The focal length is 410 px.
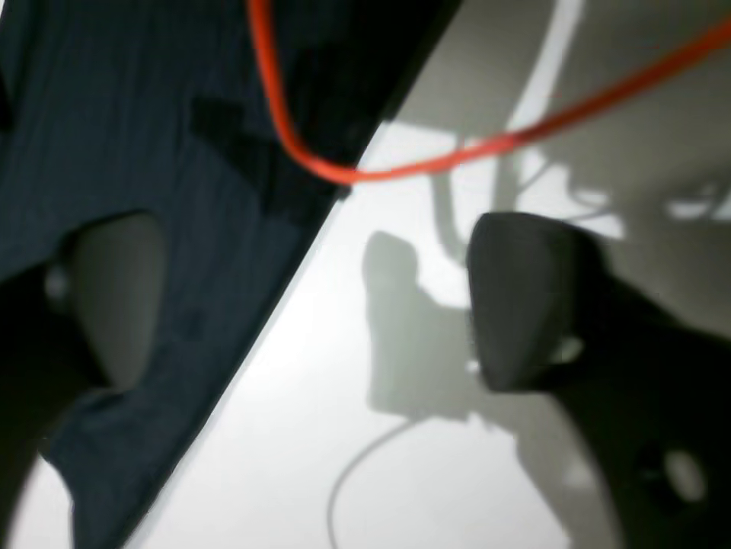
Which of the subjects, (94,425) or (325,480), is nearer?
(325,480)

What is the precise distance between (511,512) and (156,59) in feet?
1.111

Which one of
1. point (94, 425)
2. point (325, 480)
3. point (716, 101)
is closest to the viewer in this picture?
point (716, 101)

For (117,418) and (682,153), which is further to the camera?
(117,418)

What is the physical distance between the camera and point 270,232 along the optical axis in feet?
0.770

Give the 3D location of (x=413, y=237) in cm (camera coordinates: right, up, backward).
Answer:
(2.2, 1.7, -20.0)

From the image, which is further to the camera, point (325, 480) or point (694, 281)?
point (325, 480)

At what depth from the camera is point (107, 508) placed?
0.966ft

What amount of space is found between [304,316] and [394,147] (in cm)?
9.9

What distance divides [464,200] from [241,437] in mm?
185

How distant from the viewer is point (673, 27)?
0.160 m

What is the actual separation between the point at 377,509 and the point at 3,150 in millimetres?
454

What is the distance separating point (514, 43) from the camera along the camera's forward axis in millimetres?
182

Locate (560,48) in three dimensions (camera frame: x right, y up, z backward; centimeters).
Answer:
(7.8, 9.1, -17.5)

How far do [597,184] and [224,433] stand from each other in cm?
23.6

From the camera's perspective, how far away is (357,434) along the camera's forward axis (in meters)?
0.212

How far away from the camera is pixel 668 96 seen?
6.33 inches

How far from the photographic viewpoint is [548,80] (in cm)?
17.7

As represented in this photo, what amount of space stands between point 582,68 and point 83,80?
348 millimetres

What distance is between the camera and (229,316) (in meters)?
0.248

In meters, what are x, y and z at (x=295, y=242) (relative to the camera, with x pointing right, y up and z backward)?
(-0.040, 0.018, -0.228)

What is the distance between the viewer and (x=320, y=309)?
0.726ft

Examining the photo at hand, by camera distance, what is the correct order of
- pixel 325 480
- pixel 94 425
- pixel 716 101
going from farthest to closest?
pixel 94 425, pixel 325 480, pixel 716 101
